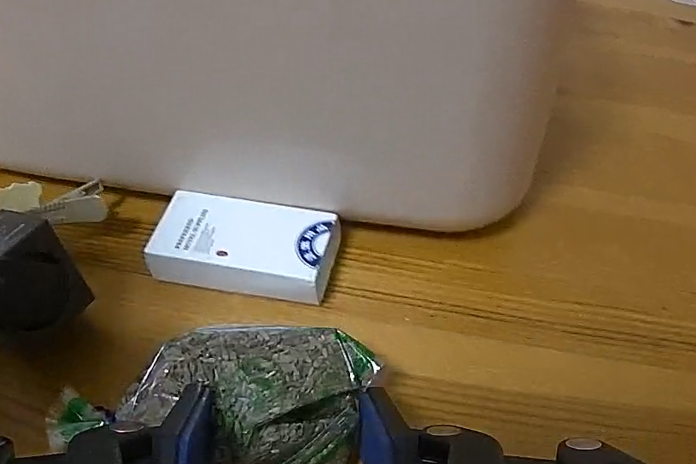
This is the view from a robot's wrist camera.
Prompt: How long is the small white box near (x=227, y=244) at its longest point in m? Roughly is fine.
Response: 0.06

